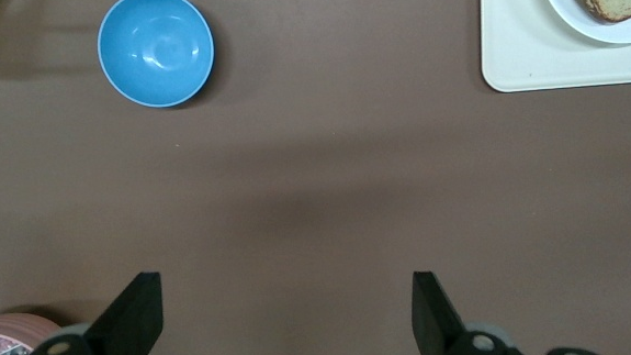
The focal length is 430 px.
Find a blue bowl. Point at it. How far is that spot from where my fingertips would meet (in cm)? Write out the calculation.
Where the fingertips would meet: at (288, 281), depth ≈ 16.4 cm
Blue bowl: at (154, 39), depth ≈ 52.4 cm
Ahead = object depth - fingertip depth = 52.4 - 16.4 = 36.0 cm
Right of the fingertips ≈ -18.9 cm
Down from the fingertips ≈ -16.3 cm
Total distance = √(ahead² + right² + down²) = √(36.0² + (-18.9)² + (-16.3)²) = 43.8 cm
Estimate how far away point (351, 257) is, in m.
0.582
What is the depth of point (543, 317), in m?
0.594
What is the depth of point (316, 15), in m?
0.534
